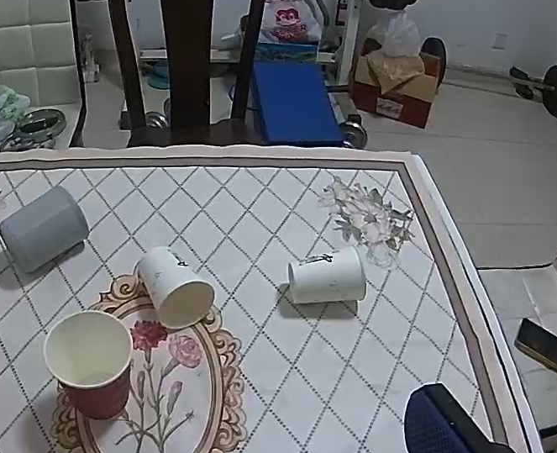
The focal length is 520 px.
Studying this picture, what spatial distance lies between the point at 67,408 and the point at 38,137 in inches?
41.02

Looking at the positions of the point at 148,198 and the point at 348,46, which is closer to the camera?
the point at 148,198

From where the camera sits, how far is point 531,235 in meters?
1.947

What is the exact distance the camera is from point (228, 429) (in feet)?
1.773

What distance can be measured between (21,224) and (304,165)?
1.574ft

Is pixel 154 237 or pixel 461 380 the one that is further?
pixel 154 237

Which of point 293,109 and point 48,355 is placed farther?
point 293,109

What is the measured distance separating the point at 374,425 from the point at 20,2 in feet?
4.741

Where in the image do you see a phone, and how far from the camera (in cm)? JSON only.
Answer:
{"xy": [547, 345], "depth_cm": 103.7}

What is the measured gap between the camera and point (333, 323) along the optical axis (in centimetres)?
66.1

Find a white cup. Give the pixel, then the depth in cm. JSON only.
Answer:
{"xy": [175, 287], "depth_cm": 58.6}

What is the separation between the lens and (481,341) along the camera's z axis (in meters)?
0.665

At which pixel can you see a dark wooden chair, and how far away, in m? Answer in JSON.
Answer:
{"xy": [186, 47], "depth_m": 1.351}

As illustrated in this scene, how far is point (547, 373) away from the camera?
3.256 feet

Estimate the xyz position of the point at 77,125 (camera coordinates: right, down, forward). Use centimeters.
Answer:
(-59.4, -30.7, 144.8)

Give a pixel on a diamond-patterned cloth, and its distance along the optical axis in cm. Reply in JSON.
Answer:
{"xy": [320, 425], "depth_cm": 55.8}

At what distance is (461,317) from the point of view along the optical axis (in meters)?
0.694

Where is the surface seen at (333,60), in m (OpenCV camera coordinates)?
(0.289, -0.805, 2.446)

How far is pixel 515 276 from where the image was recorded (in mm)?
1191

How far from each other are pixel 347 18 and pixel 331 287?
197.7 cm

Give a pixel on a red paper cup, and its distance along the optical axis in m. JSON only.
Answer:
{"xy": [93, 362], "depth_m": 0.489}

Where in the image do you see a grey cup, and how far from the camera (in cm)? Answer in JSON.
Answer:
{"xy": [43, 228], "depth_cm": 62.6}

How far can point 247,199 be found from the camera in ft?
2.654
